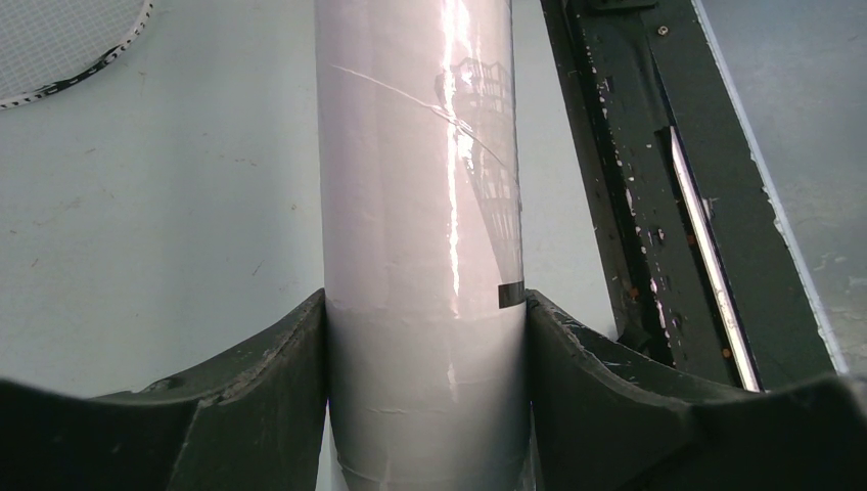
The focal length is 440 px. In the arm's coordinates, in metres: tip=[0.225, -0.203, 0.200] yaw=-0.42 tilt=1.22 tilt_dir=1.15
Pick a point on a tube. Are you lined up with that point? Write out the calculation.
Tube: at (425, 307)
Spot straight below the gripper: (431, 299)
Error right in the image ≈ 0.000 m
Error up in the image ≈ -0.011 m
Image right, in the arm's axes = (cos(yaw), sin(yaw)) = (cos(-0.42), sin(-0.42)) = (0.913, -0.408)
Image up, in the arm's axes = (-sin(yaw), cos(yaw)) = (0.408, 0.913)
Move = error right · image right + error up · image up = 0.000 · (0.913, -0.408) + (-0.011) · (0.408, 0.913) = (-0.004, -0.010) m
Goal = tip + move = (0.225, -0.203) + (-0.004, -0.010) = (0.221, -0.213) m
Length of the move = √((-0.004)² + (-0.010)²) = 0.011 m
Lined up (within 0.02 m)? 0.011 < 0.02, so yes
